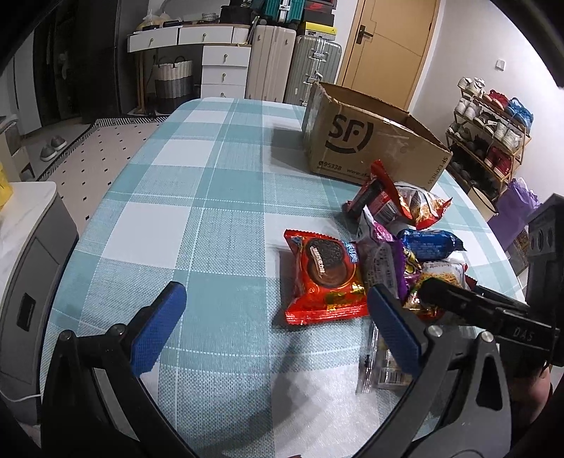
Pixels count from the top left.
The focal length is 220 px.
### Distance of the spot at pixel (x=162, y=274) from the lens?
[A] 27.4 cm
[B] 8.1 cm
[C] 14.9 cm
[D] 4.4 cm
[C]

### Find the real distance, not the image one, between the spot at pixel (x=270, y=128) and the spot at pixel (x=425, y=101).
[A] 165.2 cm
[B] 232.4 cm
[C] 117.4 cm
[B]

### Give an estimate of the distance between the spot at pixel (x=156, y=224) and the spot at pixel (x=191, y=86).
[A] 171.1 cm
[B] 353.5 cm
[A]

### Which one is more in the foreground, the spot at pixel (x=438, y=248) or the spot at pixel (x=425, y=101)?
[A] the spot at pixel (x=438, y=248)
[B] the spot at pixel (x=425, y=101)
[A]

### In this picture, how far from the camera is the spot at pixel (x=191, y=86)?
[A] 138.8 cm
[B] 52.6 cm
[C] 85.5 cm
[A]

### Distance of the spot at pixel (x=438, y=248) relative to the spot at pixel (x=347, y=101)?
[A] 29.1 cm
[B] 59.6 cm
[A]

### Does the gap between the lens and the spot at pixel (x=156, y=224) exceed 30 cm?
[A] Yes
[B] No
[B]

